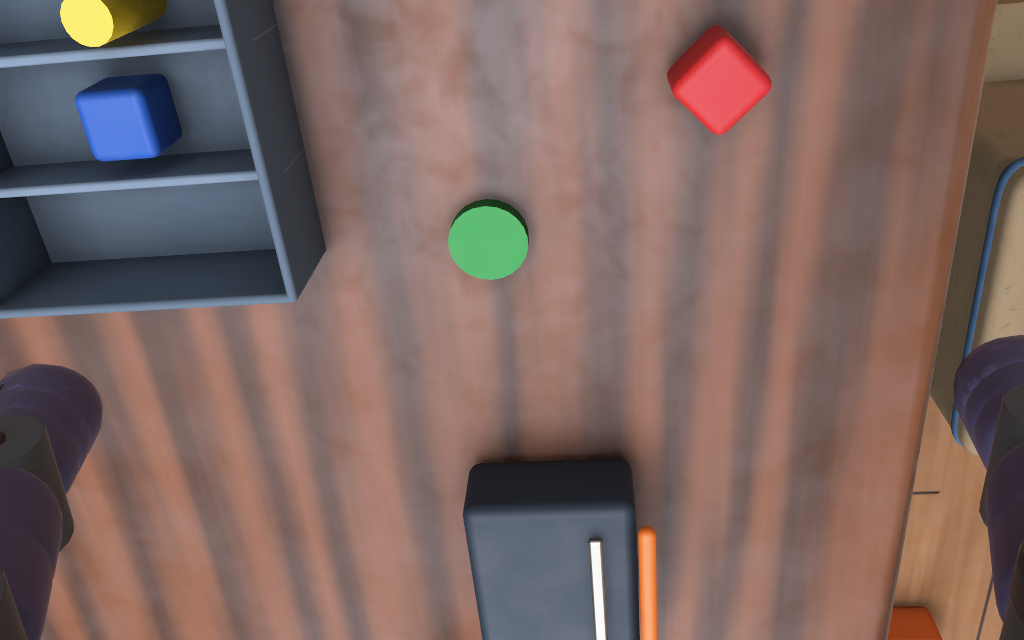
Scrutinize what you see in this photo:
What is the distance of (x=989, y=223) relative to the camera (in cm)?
82.6

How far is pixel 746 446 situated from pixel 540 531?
13.4 centimetres

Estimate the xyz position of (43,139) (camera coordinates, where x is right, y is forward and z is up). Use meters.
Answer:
(-0.240, 0.443, 0.093)

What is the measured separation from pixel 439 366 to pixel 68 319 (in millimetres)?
217

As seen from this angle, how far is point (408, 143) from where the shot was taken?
17.21 inches

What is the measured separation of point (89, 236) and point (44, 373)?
377mm

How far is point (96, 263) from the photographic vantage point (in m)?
0.472

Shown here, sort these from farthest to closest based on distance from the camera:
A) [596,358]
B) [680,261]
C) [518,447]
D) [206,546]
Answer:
1. [206,546]
2. [518,447]
3. [596,358]
4. [680,261]

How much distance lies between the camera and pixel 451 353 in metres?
0.498

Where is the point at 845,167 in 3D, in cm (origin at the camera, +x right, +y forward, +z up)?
(16.6, 43.0, 7.6)

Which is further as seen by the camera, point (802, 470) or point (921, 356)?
point (802, 470)

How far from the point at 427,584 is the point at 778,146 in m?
0.366

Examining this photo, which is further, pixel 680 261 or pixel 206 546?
pixel 206 546

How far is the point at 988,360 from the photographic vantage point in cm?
12.7

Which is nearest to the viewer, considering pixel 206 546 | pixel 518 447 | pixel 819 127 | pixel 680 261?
pixel 819 127

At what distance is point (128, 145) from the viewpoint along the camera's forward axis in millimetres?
406

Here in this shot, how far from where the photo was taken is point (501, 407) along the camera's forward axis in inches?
20.25

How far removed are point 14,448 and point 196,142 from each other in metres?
0.358

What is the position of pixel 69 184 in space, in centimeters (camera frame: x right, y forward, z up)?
(-21.3, 41.7, 6.5)

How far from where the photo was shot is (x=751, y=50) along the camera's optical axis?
40.5 cm

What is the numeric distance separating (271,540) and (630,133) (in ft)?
1.177

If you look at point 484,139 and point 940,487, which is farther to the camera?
point 940,487

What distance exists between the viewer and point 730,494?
0.537 metres
